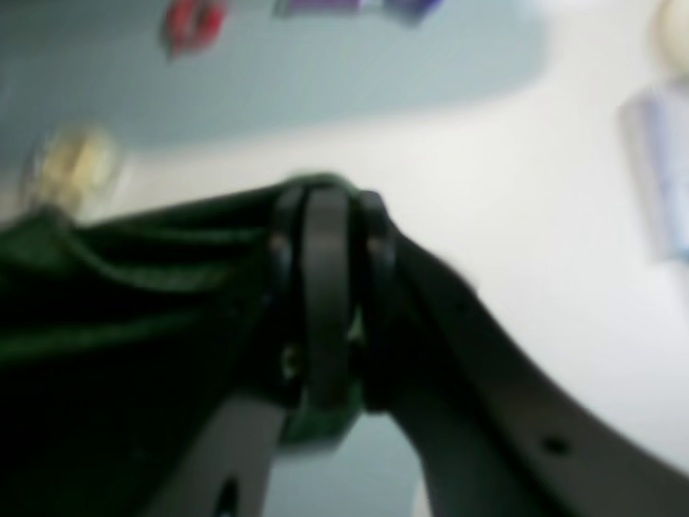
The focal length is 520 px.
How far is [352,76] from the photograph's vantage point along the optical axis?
1.357ft

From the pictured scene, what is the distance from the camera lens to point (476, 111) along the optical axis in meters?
0.381

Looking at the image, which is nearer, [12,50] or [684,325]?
[684,325]

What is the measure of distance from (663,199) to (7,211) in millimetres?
504

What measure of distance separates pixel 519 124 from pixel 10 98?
45.7 centimetres

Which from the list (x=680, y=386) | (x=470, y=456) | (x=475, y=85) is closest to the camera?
(x=470, y=456)

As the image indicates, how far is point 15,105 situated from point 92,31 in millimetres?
99

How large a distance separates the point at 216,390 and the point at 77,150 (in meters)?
0.419

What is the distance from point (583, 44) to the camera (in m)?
0.380

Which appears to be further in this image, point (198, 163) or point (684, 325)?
point (198, 163)

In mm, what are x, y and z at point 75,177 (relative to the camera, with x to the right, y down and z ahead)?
(-213, -64, 412)

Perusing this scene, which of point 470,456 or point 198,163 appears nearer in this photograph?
point 470,456

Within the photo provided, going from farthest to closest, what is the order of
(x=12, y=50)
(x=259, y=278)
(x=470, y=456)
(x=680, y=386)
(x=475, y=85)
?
(x=12, y=50), (x=475, y=85), (x=680, y=386), (x=259, y=278), (x=470, y=456)

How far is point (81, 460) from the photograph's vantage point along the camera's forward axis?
2.19 inches

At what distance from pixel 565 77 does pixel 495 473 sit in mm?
379

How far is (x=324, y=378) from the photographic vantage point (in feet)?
0.335

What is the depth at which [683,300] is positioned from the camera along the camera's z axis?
309 millimetres

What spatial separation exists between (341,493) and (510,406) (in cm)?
27.4

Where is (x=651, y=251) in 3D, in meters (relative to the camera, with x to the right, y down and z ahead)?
(0.192, -0.004, 0.322)

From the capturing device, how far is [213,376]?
6.9 centimetres

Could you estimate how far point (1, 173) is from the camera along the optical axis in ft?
1.515

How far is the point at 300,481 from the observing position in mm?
312

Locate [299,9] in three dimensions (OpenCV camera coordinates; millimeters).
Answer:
(-39, -213, 447)
